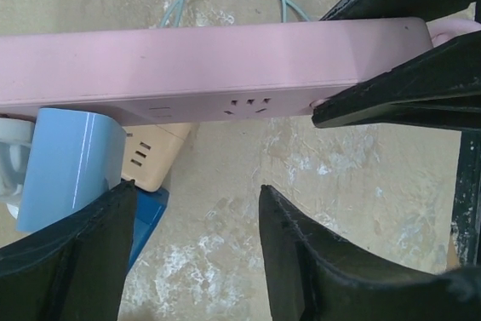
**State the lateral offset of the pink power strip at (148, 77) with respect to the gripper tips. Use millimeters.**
left 15 mm

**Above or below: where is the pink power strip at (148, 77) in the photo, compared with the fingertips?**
above

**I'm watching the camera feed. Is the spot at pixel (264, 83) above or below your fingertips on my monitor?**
above

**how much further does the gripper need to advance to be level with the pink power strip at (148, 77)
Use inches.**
0.7 in

